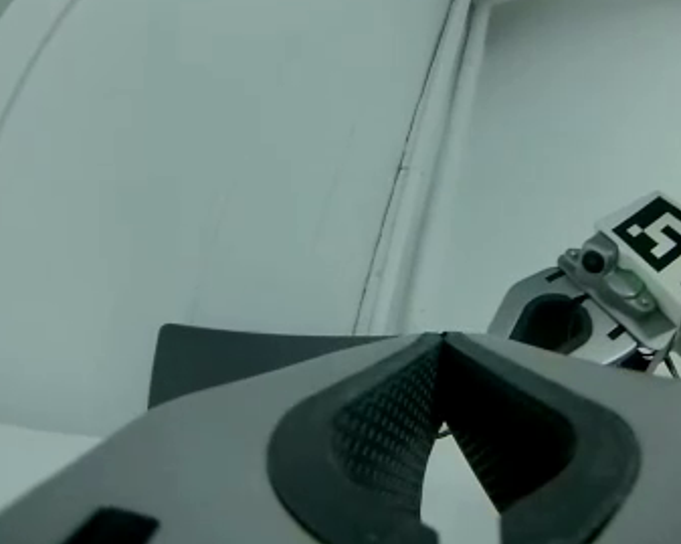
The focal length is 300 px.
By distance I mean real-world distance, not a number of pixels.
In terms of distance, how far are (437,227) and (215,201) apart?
2.585 ft

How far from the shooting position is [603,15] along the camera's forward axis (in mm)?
757

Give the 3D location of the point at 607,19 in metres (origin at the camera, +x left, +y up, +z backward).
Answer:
(-1.218, 1.177, -0.744)

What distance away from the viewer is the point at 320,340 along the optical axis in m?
0.72

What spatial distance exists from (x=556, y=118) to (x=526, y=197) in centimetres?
39.1

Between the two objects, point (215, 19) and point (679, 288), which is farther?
point (215, 19)

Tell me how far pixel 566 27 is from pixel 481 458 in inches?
70.64

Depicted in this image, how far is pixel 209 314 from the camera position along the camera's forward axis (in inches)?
29.00

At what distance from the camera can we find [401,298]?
110.4 cm

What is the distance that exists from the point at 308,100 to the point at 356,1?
16.45 inches

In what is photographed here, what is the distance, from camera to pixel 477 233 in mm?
1101

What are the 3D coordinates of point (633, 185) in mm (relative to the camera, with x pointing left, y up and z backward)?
(-1004, 251, -713)

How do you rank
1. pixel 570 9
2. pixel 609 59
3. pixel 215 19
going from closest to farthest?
pixel 215 19, pixel 609 59, pixel 570 9

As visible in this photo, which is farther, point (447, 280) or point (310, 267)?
point (447, 280)

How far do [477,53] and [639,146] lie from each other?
2.987 ft

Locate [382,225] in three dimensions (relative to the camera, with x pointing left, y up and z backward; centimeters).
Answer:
(-14.5, 16.1, -107.1)

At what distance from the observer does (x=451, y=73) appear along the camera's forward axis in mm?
1076

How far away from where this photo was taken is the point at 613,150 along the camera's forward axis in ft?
2.50

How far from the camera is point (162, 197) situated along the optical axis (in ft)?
2.02

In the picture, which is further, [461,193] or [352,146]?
[461,193]

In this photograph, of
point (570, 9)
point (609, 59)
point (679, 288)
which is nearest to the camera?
point (679, 288)

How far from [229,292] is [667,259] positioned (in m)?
0.79

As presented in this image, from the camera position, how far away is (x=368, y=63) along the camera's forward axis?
2.846 ft
